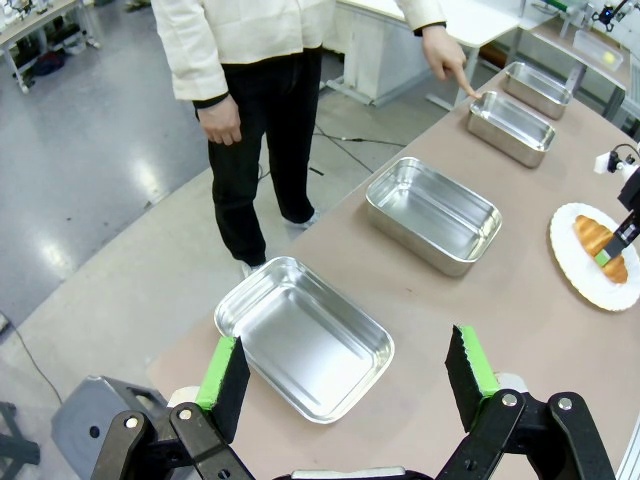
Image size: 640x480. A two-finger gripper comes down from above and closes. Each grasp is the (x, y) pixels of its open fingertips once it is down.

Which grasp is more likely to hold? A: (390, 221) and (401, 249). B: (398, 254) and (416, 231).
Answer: B

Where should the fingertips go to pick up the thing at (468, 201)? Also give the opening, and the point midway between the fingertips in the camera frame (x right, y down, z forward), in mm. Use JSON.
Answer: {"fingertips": [[466, 247], [488, 267]], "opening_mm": 43, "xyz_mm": [224, 17, 483]}

